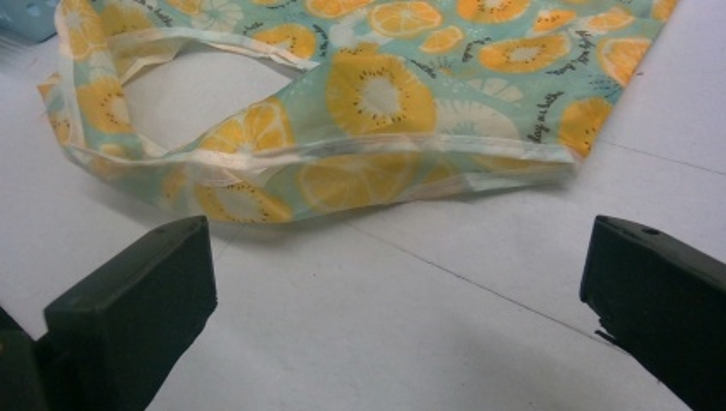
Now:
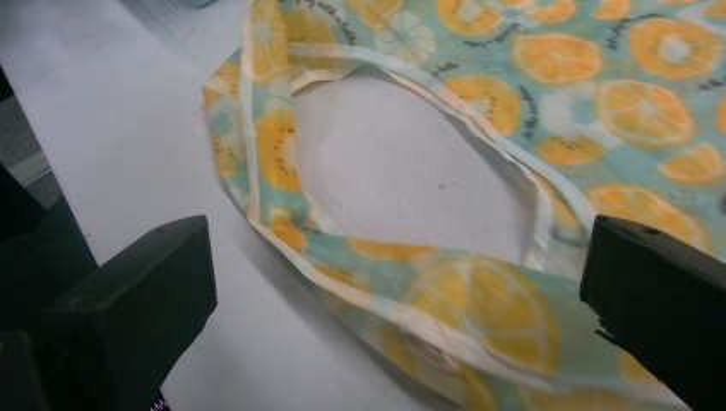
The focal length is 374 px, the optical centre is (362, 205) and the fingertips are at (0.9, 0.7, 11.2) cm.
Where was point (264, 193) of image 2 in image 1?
[90, 134]
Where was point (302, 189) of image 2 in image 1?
[136, 133]
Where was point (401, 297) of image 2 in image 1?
[193, 149]
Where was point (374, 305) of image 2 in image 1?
[170, 160]
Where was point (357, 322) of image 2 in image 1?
[182, 201]
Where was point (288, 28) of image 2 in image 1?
[102, 18]
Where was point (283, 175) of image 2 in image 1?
[114, 125]
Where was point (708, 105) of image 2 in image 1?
[450, 4]
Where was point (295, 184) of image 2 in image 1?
[128, 131]
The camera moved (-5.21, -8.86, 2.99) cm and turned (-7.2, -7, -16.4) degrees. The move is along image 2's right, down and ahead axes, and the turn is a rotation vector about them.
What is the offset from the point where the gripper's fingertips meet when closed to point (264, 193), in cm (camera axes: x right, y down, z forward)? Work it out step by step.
In image 1: (90, 134)
Lens distortion: small
Without the rotation = (90, 134) rotated by (7.2, 7, 16.4) degrees = (180, 25)
Disparity in y = 25 - 193 = -168 px
Pixels from centre = 25 - 205 = -180 px
Depth = (focal length * move down - pixels from centre * move ahead) / disparity = (374 * (-8.86) - (-180) * 2.99) / (-168) = (-3313.64 - (-538.2)) / (-168) = -2775.44 / (-168) = 16.5 cm
Right of the camera = (x - centre x) * depth / focal length = (264 - 362) * 16.5 / 374 = -4.3 cm
Down from the camera = (y - centre y) * depth / focal length = (193 - 205) * 16.5 / 374 = -0.5 cm
From the fingertips = (right, down, depth) - fingertips = (-4.3, -0.5, 16.5) - (0.9, 0.7, 11.2) = (-5.2, -1.2, 5.3) cm
Between the fingers? no
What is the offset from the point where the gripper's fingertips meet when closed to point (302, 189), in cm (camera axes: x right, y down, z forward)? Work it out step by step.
In image 1: (136, 133)
Lens distortion: small
Without the rotation = (136, 133) rotated by (7.2, 7, 16.4) degrees = (221, 35)
Disparity in y = 35 - 189 = -154 px
Pixels from centre = 35 - 205 = -170 px
Depth = (focal length * move down - pixels from centre * move ahead) / disparity = (374 * (-8.86) - (-170) * 2.99) / (-154) = (-3313.64 - (-508.3)) / (-154) = -2805.34 / (-154) = 18.2 cm
Right of the camera = (x - centre x) * depth / focal length = (302 - 362) * 18.2 / 374 = -2.9 cm
Down from the camera = (y - centre y) * depth / focal length = (189 - 205) * 18.2 / 374 = -0.8 cm
From the fingertips = (right, down, depth) - fingertips = (-2.9, -0.8, 18.2) - (0.9, 0.7, 11.2) = (-3.8, -1.5, 7.0) cm
Between the fingers? no
